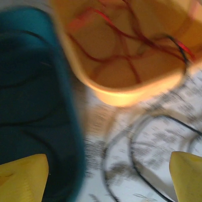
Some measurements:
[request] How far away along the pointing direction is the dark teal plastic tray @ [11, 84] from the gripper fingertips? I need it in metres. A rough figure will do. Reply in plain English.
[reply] 0.15 m ahead.
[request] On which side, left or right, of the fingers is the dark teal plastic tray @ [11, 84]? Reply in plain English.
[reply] Left, no doubt.
